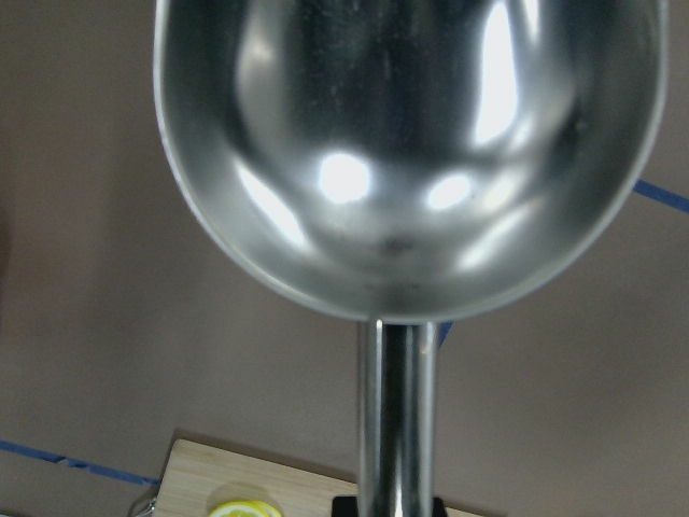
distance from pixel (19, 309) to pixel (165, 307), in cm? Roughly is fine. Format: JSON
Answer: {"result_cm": 11}
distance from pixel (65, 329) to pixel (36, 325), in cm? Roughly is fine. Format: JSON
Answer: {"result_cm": 2}
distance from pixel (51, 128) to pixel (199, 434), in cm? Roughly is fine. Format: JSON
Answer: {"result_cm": 28}
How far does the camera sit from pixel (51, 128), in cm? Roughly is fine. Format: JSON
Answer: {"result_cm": 35}
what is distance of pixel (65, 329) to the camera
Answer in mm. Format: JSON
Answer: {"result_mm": 403}
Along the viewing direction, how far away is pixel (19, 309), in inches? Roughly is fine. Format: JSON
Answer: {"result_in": 16}
